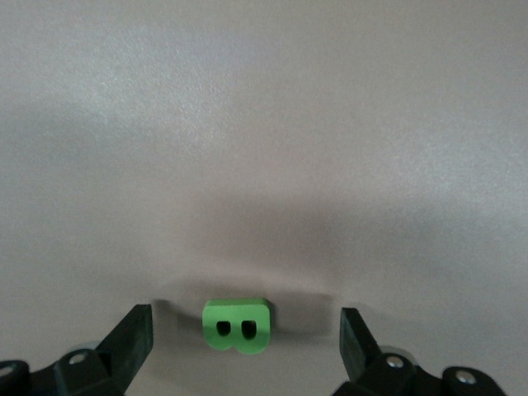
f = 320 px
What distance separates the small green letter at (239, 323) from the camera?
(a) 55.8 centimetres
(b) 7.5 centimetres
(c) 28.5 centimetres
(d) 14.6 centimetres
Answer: (d)
